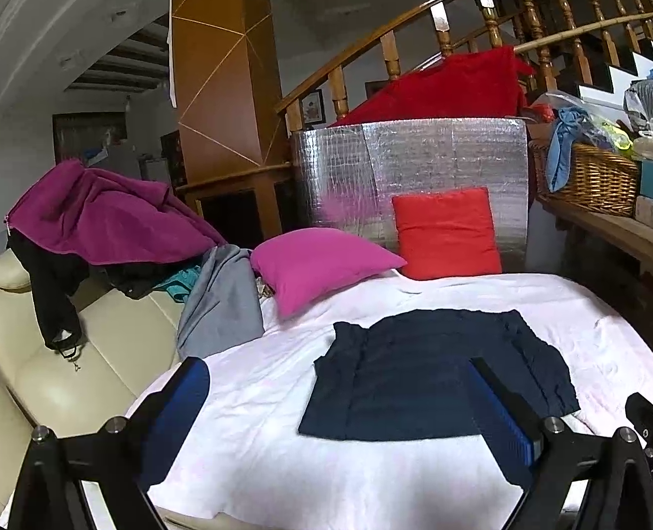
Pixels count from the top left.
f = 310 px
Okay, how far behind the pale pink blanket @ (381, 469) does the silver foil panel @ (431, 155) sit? 30.5 inches
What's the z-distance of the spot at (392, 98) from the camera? 44.3 inches
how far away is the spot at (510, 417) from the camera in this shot 2.7 inches
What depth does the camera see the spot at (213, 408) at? 22.5 inches
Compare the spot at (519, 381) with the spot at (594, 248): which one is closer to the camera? the spot at (519, 381)
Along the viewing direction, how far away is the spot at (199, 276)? 34.8 inches
